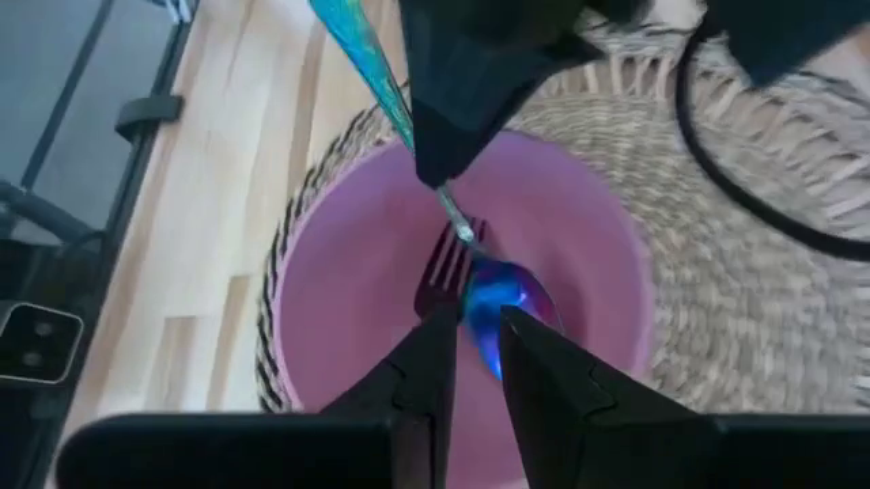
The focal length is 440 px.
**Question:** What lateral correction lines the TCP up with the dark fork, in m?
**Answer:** Left 0.010 m

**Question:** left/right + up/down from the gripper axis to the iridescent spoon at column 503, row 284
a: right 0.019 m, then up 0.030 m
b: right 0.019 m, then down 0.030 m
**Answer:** b

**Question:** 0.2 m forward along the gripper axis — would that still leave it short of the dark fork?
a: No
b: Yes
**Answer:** a

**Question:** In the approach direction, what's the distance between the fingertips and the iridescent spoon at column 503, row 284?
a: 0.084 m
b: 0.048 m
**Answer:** a

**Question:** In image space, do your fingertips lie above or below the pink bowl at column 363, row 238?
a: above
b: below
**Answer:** b

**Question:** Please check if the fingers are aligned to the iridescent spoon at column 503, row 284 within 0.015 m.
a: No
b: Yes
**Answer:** a

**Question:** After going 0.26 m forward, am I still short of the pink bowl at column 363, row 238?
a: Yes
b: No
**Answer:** b

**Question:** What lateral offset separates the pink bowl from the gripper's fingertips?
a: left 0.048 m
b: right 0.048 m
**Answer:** a

